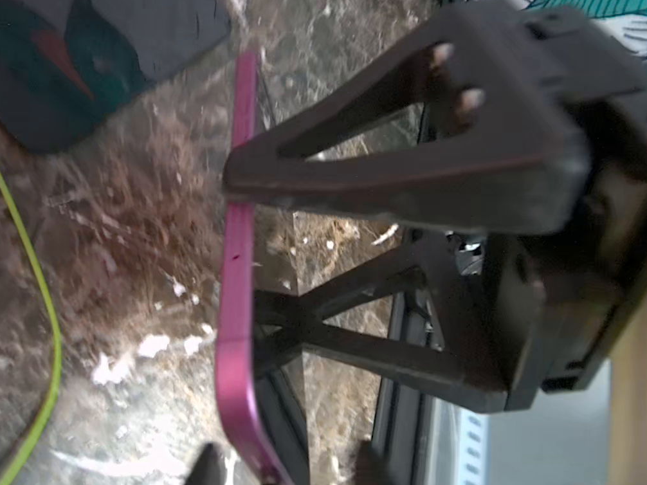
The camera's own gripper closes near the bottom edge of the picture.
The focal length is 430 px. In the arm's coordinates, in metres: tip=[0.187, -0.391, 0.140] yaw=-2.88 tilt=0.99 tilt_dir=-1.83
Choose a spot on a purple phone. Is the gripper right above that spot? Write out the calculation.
Purple phone: at (259, 440)
Where the gripper would land: (269, 459)
Offset right in the picture ≈ -0.007 m
Offset up in the picture ≈ 0.004 m
Picture right, in the arm's axes = (cos(yaw), sin(yaw)) = (cos(-2.88), sin(-2.88)) = (-0.966, -0.259)
Picture up, in the arm's axes = (-sin(yaw), cos(yaw)) = (0.259, -0.966)
Move = offset right * picture right + offset up * picture up = -0.007 * (-0.966, -0.259) + 0.004 * (0.259, -0.966) = (0.008, -0.002) m
New position = tip + move = (0.187, -0.391) + (0.008, -0.002) = (0.195, -0.393) m
Distance to move = sqrt(0.008^2 + (-0.002)^2) = 0.008 m
Lined up (within 0.02 m)? 0.008 < 0.02, so yes
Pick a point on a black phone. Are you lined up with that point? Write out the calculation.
Black phone: at (58, 44)
Where the gripper would land: (269, 459)
Offset right in the picture ≈ -0.049 m
Offset up in the picture ≈ 0.159 m
Picture right, in the arm's axes = (cos(yaw), sin(yaw)) = (cos(-2.88), sin(-2.88)) = (-0.966, -0.259)
Picture up, in the arm's axes = (-sin(yaw), cos(yaw)) = (0.259, -0.966)
Move = offset right * picture right + offset up * picture up = -0.049 * (-0.966, -0.259) + 0.159 * (0.259, -0.966) = (0.089, -0.141) m
New position = tip + move = (0.187, -0.391) + (0.089, -0.141) = (0.276, -0.532) m
Distance to move = sqrt(0.089^2 + (-0.141)^2) = 0.167 m
Lined up (within 0.02 m)? 0.167 >= 0.02, so no
